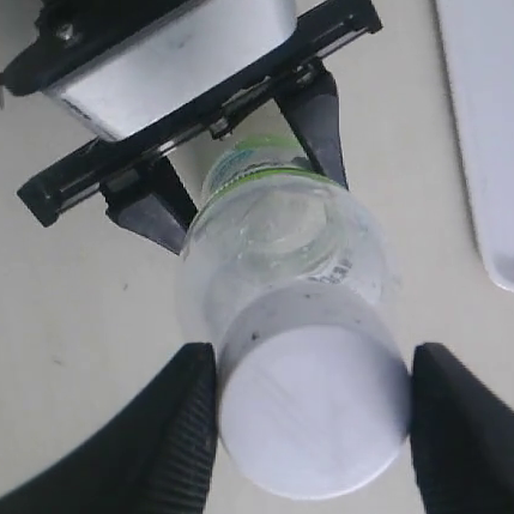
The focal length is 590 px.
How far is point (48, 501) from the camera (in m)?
0.07
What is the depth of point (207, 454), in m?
0.11
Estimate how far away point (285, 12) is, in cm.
16.5
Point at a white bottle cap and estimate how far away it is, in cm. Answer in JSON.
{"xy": [316, 405], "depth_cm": 10.1}
